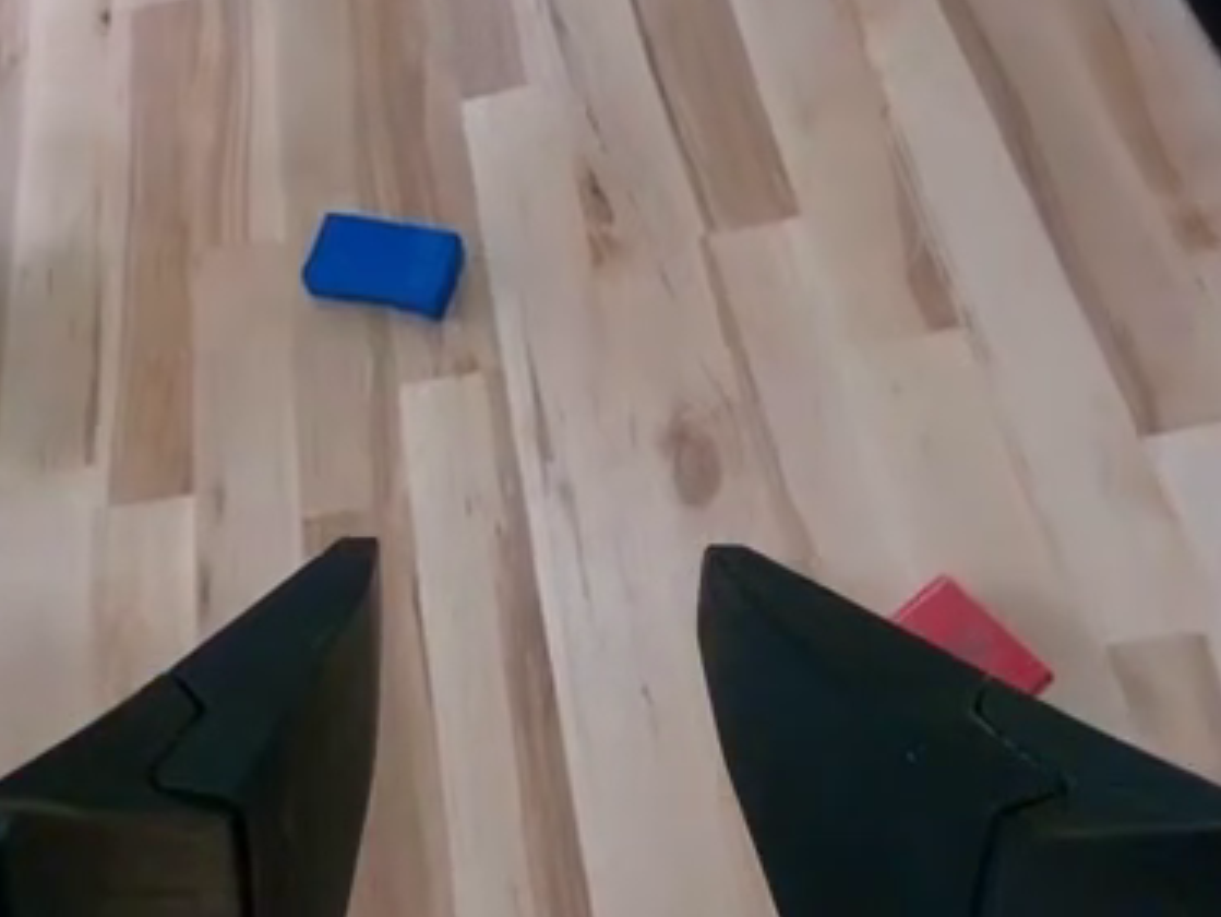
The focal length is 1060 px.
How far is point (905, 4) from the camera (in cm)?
47.7
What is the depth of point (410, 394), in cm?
43.3
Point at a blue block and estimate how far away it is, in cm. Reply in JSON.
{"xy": [384, 263], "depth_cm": 44.4}
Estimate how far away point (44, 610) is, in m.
0.420
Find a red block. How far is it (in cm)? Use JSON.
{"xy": [990, 640], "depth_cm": 33.0}
